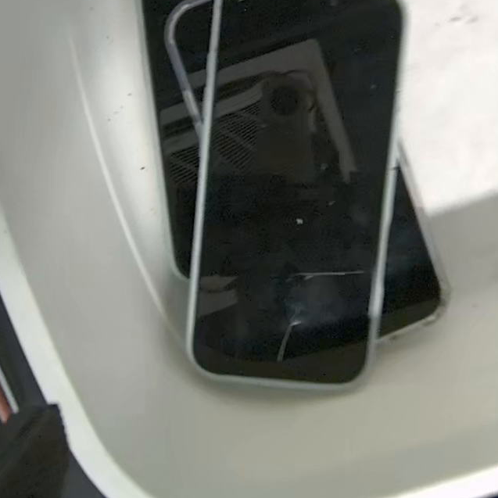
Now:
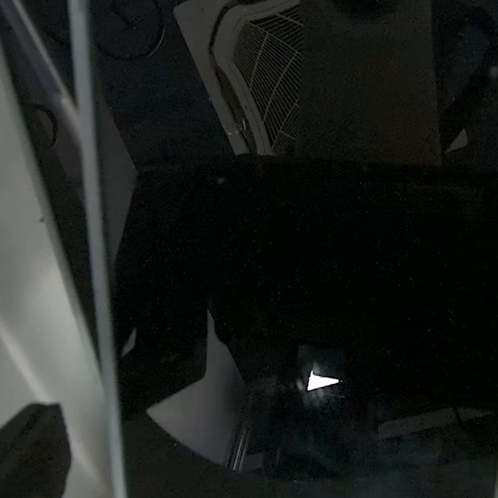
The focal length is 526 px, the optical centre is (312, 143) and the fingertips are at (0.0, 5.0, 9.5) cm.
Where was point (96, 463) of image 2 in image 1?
[162, 299]
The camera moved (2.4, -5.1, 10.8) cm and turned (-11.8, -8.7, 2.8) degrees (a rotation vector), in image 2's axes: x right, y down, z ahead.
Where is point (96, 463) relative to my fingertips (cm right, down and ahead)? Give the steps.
Match in image 1: (162, 299)
Lens distortion: small
Corrected for the turn = (162, 299) rotated by (11.8, 8.7, -2.8) degrees = (254, 188)
Parallax in y = 188 - 463 = -275 px
Pixels from centre = 188 - 143 = 45 px
Depth = (focal length * move down - pixels from centre * move ahead) / parallax = (526 * (-5.1) - 45 * 10.8) / (-275) = (-2682.6 - 486) / (-275) = -3168.6 / (-275) = 11.5 cm
Right of the camera ≈ -4.7 cm
Down from the camera ≈ 6.6 cm
From the fingertips = (right, down, depth) - fingertips = (-4.7, 6.6, 11.5) - (0.0, 5.0, 9.5) = (-4.7, 1.6, 2.0) cm
Between the fingers? no
